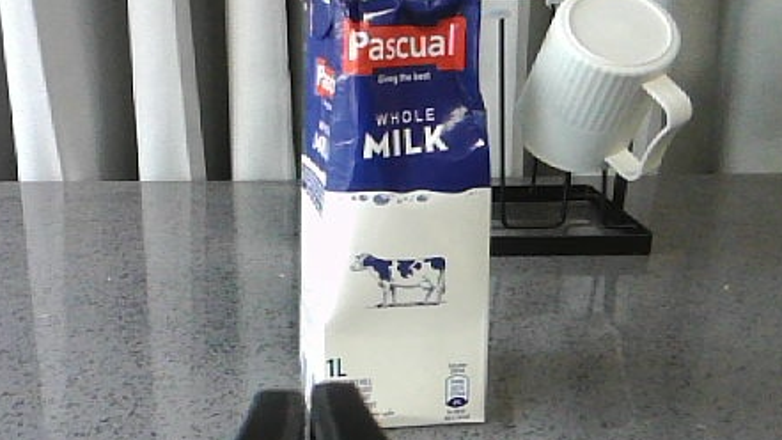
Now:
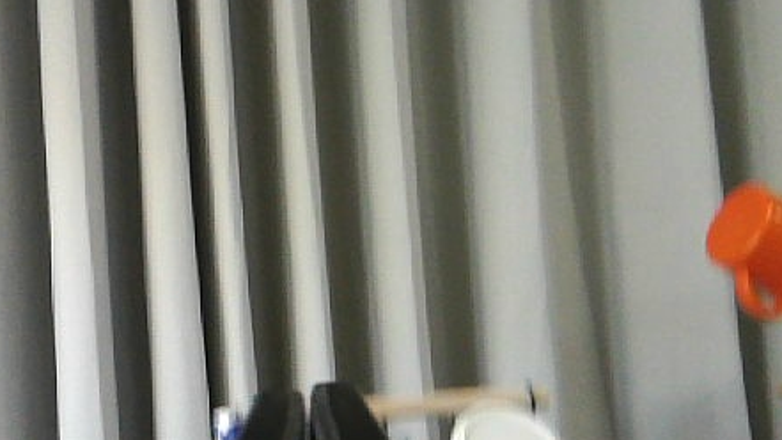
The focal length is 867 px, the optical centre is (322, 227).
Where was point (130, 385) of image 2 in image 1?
out of view
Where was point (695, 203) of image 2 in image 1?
out of view
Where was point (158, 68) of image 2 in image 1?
out of view
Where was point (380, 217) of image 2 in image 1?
out of view
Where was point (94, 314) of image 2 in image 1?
out of view
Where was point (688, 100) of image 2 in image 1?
out of view
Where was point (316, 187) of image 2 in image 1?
out of view
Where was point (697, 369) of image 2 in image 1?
out of view
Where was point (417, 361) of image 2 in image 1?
out of view
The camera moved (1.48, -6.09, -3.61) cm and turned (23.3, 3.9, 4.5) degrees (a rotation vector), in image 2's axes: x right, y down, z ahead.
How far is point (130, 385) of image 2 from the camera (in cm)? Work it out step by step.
Same point in image 1: out of view, so can't triangulate
Estimated depth: about 78.9 cm
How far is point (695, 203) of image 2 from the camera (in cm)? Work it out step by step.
Same point in image 1: out of view, so can't triangulate
Estimated depth: about 82.9 cm
